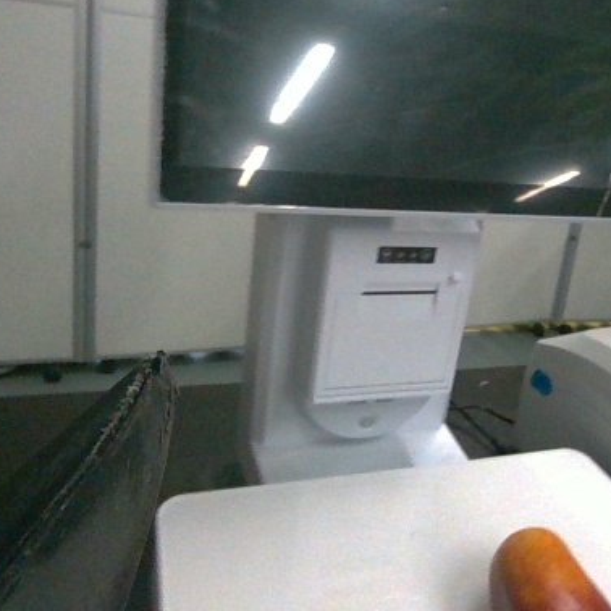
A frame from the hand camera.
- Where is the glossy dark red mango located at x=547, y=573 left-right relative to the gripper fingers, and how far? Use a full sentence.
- I need to move sideways to line up with the glossy dark red mango located at x=547, y=573, and the move is 81 millimetres to the right.
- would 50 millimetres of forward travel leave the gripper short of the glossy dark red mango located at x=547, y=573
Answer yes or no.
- Yes
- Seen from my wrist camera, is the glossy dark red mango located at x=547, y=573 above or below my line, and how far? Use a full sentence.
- According to the wrist camera, the glossy dark red mango located at x=547, y=573 sits relative to the claw's center line at 262 millimetres down.
